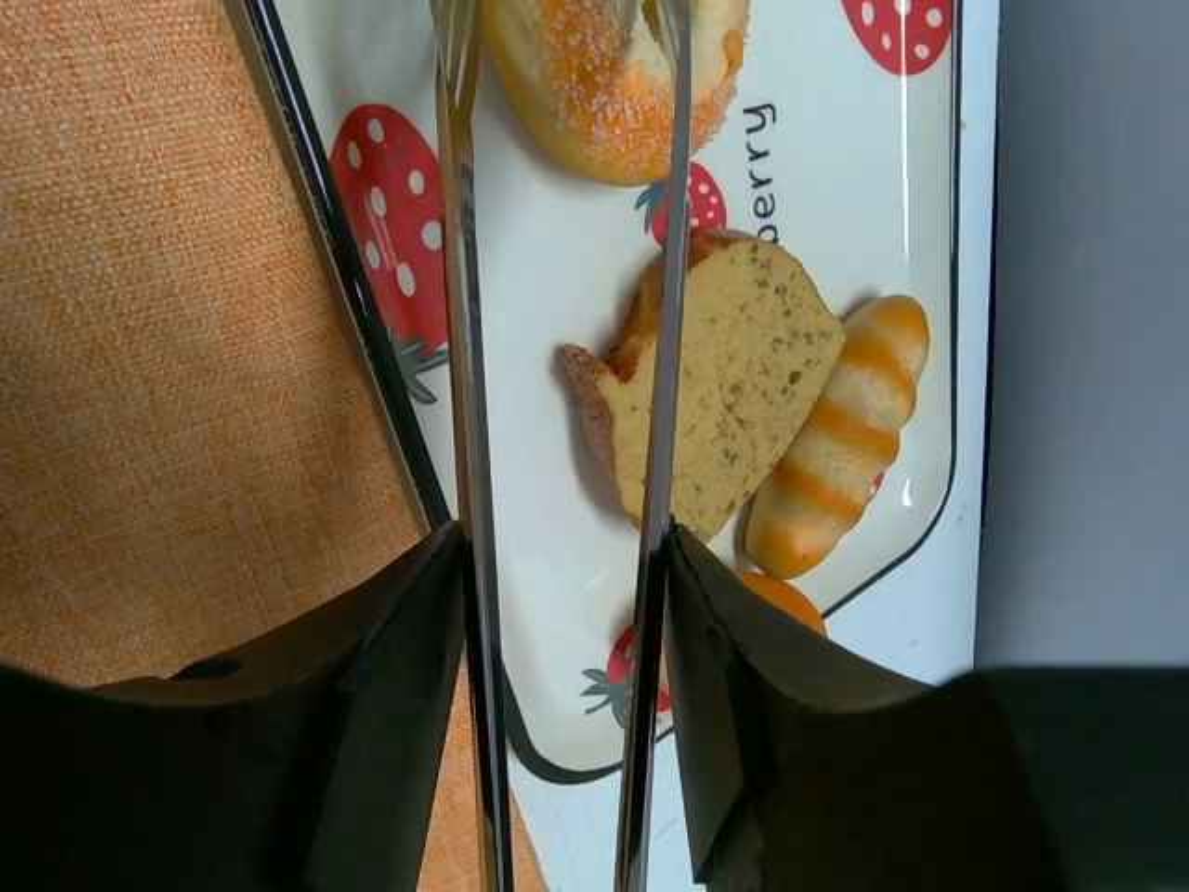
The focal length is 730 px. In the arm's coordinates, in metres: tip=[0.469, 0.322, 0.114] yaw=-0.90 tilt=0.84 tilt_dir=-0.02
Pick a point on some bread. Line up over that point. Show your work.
Bread: at (810, 500)
Going straight down, the gripper lands at: (417, 451)
Offset right in the image ≈ 0.155 m
Offset up in the image ≈ -0.038 m
Image right, in the arm's axes = (cos(yaw), sin(yaw)) = (cos(-0.90), sin(-0.90)) = (0.622, -0.783)
Image up, in the arm's axes = (-sin(yaw), cos(yaw)) = (0.783, 0.622)
Move = offset right × image right + offset up × image up = 0.155 × (0.622, -0.783) + (-0.038) × (0.783, 0.622) = (0.067, -0.145) m
Target = tip + move = (0.469, 0.322) + (0.067, -0.145) = (0.536, 0.177) m
Distance to move = √(0.067² + (-0.145)²) = 0.160 m
Lined up already (within 0.02 m)? 0.160 ≥ 0.02, so no
